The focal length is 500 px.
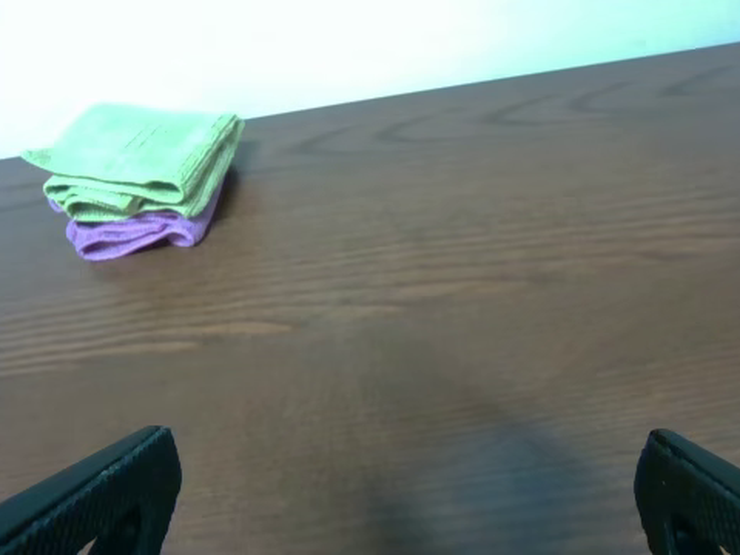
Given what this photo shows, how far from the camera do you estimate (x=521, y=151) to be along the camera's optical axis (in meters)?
0.457

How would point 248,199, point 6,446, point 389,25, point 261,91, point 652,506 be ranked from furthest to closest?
point 261,91
point 389,25
point 248,199
point 6,446
point 652,506

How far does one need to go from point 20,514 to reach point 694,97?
1.994 feet

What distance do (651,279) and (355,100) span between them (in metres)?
0.421

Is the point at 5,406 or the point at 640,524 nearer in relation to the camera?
the point at 640,524

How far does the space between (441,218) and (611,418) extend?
0.665ft

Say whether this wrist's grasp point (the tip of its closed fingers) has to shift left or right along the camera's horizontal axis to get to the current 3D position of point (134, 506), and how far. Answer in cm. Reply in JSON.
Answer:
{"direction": "left", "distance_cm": 4.4}

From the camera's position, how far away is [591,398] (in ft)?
0.846

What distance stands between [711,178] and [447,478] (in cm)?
33.3

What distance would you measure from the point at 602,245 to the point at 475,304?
4.22 inches

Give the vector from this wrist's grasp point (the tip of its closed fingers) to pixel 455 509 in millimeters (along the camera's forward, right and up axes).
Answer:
(133, 34, -73)

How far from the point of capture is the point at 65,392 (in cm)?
31.8

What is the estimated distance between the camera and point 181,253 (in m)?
0.411

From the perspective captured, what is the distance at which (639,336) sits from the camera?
0.282 m

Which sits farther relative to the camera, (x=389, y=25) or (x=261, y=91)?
(x=261, y=91)

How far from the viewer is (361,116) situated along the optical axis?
0.563m

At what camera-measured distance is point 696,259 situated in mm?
321

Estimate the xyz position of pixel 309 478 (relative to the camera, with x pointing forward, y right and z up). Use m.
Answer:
(0.251, -0.030, -0.100)

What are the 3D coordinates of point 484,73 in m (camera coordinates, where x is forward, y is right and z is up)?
(0.601, 0.141, 0.249)

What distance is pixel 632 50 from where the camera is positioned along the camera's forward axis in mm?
593

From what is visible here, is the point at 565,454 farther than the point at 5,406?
No

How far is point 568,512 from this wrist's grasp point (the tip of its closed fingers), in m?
0.165

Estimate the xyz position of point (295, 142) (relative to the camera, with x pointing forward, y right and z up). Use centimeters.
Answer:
(53.8, -7.8, 14.3)

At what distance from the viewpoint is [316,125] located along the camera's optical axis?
0.562 m

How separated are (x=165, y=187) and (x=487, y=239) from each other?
0.249 meters

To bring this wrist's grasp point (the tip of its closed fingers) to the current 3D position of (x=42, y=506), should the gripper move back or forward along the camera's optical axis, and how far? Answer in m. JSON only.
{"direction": "back", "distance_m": 0.029}

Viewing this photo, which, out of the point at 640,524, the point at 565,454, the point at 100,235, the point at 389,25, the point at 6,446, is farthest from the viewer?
the point at 389,25
